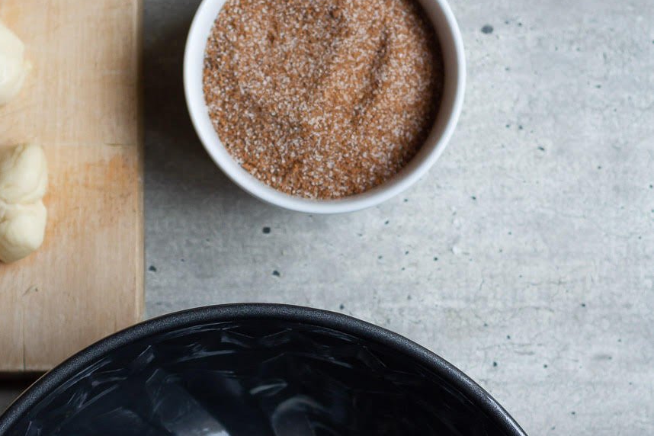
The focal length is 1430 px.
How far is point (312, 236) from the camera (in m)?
0.534
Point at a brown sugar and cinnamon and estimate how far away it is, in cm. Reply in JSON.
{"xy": [322, 75], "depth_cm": 50.1}
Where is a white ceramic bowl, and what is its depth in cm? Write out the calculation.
Location: (424, 0)
Edge pixels: (191, 33), (463, 91)
Apparent span = √((463 - 191)² + (91 - 33)²) = 278 px
True span ≈ 9.7 cm
Distance = focal length · true span / apparent span = 1430 · 9.7 / 278 = 49.9 cm
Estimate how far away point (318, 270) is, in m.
0.534
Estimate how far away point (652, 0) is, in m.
0.538
